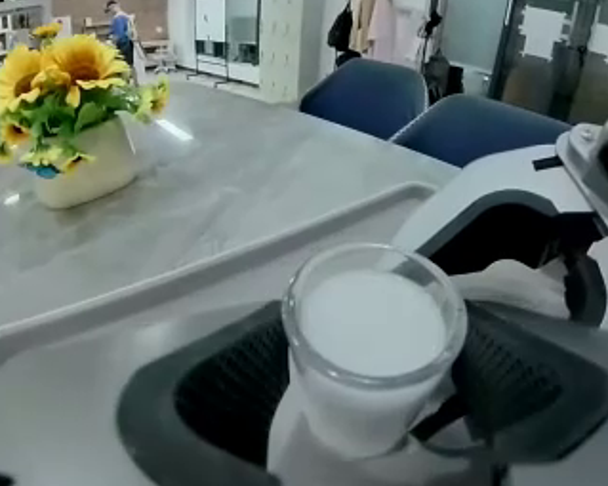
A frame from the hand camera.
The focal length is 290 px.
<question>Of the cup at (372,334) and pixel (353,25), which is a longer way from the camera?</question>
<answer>pixel (353,25)</answer>
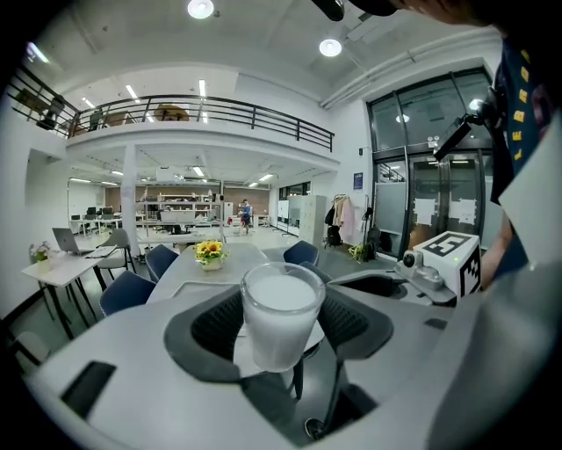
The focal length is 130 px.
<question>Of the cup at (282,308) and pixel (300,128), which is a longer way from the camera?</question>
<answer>pixel (300,128)</answer>
